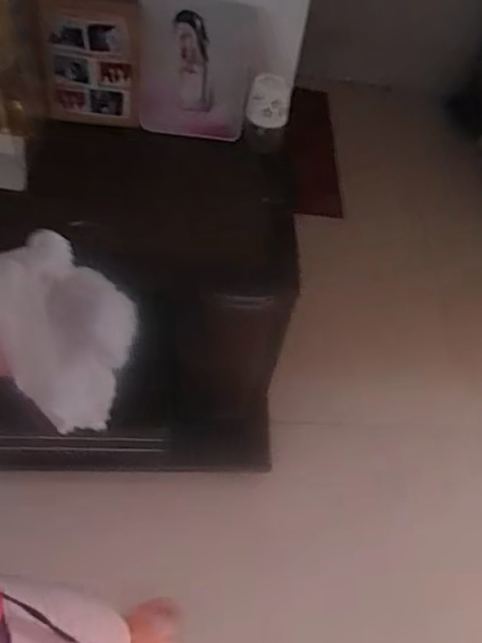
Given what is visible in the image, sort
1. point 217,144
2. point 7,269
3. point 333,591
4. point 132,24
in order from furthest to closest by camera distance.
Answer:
point 333,591 → point 217,144 → point 132,24 → point 7,269

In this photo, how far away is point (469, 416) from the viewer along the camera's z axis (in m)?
1.504

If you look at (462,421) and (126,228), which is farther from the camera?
(462,421)

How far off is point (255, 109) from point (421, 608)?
113.6cm

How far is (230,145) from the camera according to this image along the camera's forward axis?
3.747 ft

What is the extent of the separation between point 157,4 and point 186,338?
621mm

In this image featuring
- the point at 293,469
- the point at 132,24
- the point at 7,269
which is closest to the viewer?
the point at 7,269

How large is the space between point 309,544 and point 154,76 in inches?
42.20

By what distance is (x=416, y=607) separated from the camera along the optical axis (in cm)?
127.5

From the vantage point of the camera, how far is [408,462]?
144.0 cm

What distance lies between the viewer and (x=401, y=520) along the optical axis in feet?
4.536

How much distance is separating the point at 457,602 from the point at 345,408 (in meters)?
0.529

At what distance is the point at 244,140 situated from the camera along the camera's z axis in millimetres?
1145

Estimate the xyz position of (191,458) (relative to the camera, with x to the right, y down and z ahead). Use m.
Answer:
(-0.108, 0.304, 1.269)

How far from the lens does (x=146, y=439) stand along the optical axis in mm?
1193

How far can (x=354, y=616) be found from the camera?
49.78 inches

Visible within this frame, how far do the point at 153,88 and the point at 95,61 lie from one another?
108 millimetres

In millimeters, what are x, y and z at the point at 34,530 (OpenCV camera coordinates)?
(-451, 460, 1275)

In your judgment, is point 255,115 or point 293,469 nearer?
point 255,115

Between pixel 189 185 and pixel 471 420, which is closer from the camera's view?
pixel 189 185

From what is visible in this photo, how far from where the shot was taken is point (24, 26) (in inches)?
38.16

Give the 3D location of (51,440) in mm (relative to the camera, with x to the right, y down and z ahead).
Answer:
(-387, 245, 1192)

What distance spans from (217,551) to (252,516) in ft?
0.372
